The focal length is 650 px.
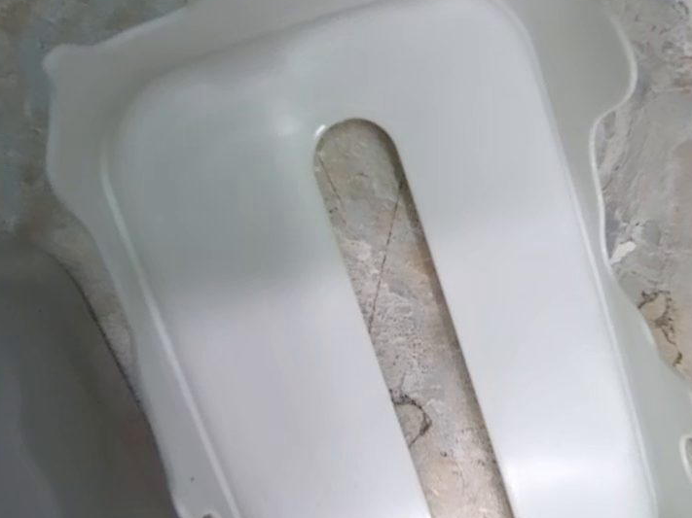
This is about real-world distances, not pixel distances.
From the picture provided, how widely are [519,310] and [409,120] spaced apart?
0.059 meters

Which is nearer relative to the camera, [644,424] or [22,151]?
[22,151]

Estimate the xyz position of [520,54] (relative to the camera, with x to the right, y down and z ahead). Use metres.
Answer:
(0.050, -0.054, 0.181)

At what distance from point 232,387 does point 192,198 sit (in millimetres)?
47

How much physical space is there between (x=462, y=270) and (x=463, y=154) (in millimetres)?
31

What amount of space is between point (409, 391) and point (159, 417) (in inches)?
2.62

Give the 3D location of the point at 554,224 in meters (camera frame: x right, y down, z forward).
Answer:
(0.062, -0.009, 0.185)

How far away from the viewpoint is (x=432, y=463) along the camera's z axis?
0.617 feet

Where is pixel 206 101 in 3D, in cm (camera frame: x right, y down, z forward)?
(-3.3, -3.7, 17.3)

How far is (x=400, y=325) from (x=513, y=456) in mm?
50

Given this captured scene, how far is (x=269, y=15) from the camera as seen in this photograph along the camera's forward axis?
174 millimetres

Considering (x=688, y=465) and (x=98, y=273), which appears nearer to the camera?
(x=98, y=273)

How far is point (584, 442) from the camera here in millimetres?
189

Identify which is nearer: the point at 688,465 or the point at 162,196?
the point at 162,196

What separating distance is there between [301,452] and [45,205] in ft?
0.285

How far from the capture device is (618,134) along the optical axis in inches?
7.39

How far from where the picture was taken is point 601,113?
185mm

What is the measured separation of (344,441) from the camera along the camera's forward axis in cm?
18.2

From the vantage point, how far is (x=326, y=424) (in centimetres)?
18.1

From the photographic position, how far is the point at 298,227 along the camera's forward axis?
17.7cm

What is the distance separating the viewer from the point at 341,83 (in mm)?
175
